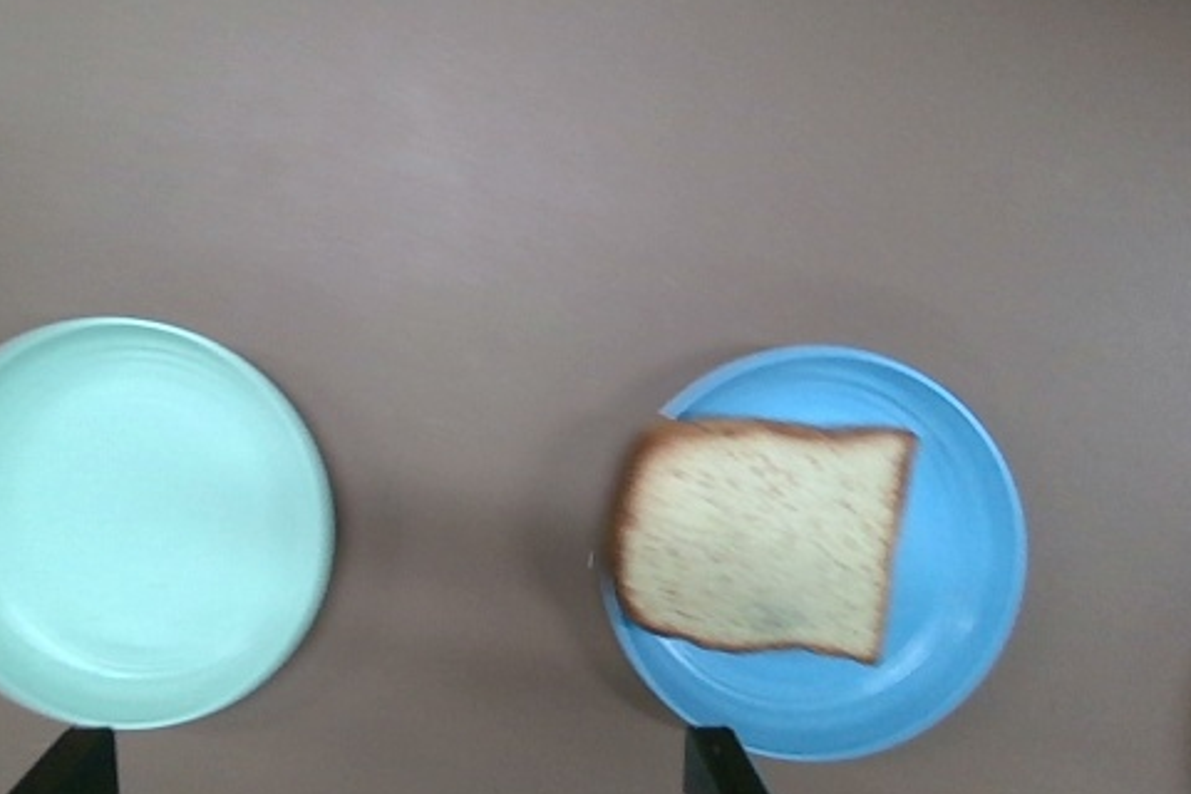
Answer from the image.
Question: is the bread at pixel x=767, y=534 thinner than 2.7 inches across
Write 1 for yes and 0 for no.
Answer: 0

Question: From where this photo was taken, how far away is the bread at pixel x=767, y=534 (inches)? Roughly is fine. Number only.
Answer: 18

